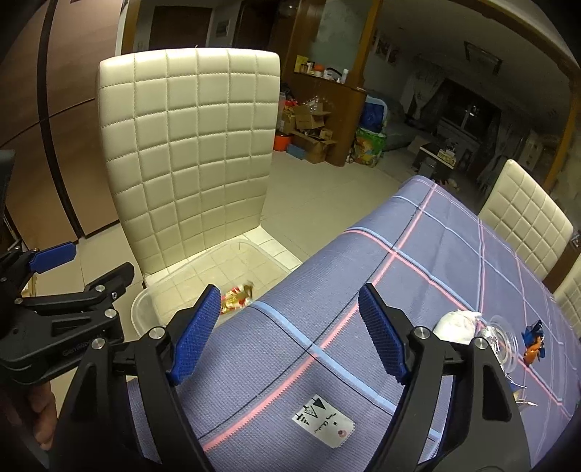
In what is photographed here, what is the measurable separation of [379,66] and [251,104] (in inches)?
167.11

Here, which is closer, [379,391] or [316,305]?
[379,391]

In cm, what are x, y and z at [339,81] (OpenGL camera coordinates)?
(49.5, 153.1, -184.2)

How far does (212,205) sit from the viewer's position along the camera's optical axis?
0.514 metres

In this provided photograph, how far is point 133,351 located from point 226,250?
351mm

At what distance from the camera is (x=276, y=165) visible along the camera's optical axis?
6.668 feet

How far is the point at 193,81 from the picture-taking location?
1.028 ft

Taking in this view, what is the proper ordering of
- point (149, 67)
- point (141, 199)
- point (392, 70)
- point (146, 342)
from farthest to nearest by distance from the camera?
point (392, 70), point (141, 199), point (149, 67), point (146, 342)

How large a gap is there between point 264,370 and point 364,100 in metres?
2.314

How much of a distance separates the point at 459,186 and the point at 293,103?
3.244 m

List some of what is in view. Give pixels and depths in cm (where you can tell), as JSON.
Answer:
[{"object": "blue-and-orange wrapper", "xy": [533, 343]}, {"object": "clear lid", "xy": [503, 338]}, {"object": "white label", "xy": [323, 421], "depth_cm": 11.3}, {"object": "white wad", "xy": [456, 325], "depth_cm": 16.1}, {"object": "bench", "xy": [418, 254], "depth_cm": 26.6}]

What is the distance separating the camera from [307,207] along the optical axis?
1.639 m

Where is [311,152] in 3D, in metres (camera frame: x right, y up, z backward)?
(0.214, 0.814, -2.154)

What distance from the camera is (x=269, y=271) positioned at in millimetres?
408

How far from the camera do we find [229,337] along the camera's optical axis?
0.154 m

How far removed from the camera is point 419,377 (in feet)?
0.167

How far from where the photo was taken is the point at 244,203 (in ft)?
1.918

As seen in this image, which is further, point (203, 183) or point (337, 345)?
point (203, 183)
